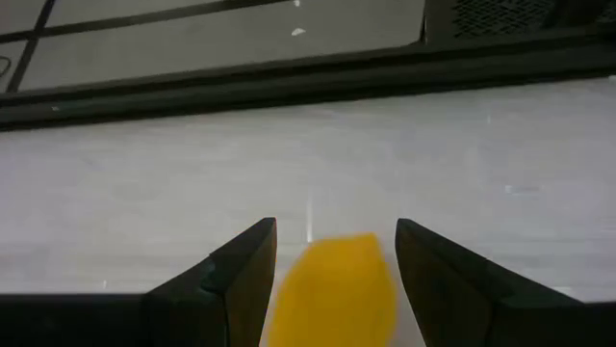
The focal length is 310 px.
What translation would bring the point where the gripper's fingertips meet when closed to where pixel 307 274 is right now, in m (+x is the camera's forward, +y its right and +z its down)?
(0.036, -0.012, 0.027)

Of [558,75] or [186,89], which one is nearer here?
[558,75]

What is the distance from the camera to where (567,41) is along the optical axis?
15.5 cm

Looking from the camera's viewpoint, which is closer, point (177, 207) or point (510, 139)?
point (510, 139)

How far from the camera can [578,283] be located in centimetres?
12.8

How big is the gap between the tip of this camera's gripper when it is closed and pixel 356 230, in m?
0.046

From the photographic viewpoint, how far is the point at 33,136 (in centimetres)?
21.7

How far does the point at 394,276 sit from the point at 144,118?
176mm

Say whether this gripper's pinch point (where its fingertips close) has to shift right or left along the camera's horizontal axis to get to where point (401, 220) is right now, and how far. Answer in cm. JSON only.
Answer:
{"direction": "right", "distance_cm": 2.1}

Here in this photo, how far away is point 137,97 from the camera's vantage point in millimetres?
190

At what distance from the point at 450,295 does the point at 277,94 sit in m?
0.138

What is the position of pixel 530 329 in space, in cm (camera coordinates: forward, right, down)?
(5.0, 3.6, 2.5)

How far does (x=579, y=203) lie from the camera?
0.138m

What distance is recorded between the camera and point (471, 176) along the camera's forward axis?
151mm

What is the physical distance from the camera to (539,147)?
150mm

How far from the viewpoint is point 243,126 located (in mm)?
187

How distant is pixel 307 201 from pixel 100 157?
0.462ft

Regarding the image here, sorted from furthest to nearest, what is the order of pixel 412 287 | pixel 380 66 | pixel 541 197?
pixel 380 66
pixel 541 197
pixel 412 287

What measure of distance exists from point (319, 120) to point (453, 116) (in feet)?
0.235

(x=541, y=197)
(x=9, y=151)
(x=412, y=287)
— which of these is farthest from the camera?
(x=9, y=151)

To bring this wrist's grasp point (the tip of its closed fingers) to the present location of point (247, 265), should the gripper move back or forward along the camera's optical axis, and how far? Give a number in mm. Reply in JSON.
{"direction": "back", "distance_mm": 38}

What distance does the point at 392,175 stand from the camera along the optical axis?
0.522 feet

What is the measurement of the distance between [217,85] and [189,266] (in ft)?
0.336

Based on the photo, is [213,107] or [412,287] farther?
[213,107]

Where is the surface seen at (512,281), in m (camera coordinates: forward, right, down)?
(0.064, 0.042, 0.022)

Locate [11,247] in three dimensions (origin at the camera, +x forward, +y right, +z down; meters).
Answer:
(0.189, -0.182, 0.044)

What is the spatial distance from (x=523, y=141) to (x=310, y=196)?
109mm
